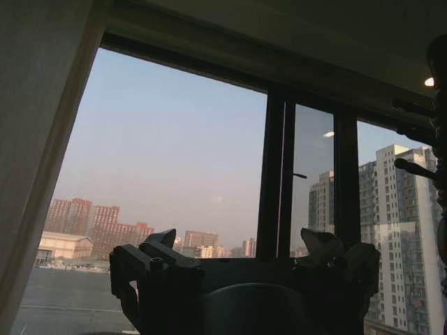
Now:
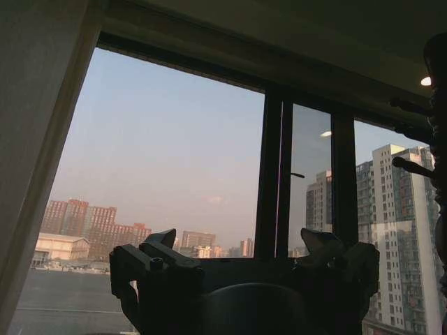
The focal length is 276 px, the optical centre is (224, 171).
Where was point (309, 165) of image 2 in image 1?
[311, 165]
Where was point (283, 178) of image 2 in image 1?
[285, 178]
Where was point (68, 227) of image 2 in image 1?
[71, 226]
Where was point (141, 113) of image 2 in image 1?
[144, 113]
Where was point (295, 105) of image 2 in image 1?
[297, 106]
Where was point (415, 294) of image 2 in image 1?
[418, 296]
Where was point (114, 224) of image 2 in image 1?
[117, 223]
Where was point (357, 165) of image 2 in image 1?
[360, 166]
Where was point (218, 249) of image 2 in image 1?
[220, 249]
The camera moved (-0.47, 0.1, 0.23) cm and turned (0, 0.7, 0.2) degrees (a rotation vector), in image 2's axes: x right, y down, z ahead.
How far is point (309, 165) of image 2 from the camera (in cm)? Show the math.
In image 1: (311, 165)
Lens distortion: small
With the camera's turn undone = (311, 165) rotated by (0, -0.7, -0.2) degrees = (307, 165)
Parallax in x = 307 - 309 = -2 px, too small to triangulate
Estimated depth ~ 127.2 cm
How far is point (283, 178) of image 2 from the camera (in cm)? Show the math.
In image 1: (285, 178)
Lens distortion: small
With the camera's turn undone = (285, 178) rotated by (0, -0.7, -0.2) degrees = (281, 178)
Parallax in x = 281 - 283 = -2 px, too small to triangulate
Estimated depth ~ 121.4 cm
